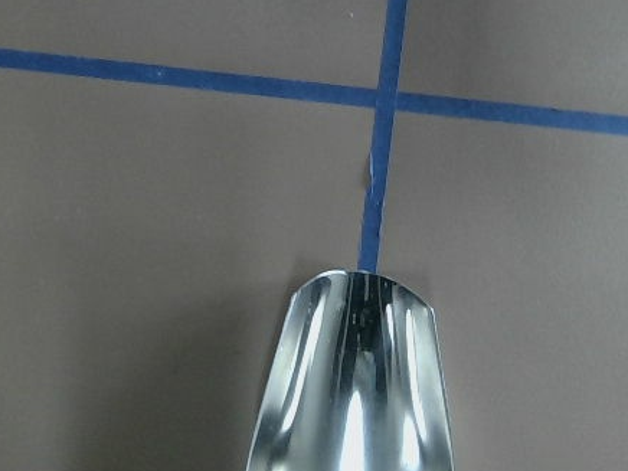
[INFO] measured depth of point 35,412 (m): 0.35
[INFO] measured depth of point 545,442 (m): 0.35
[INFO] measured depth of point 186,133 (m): 0.34
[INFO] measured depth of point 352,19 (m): 0.34
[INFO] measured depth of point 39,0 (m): 0.34
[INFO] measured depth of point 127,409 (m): 0.35
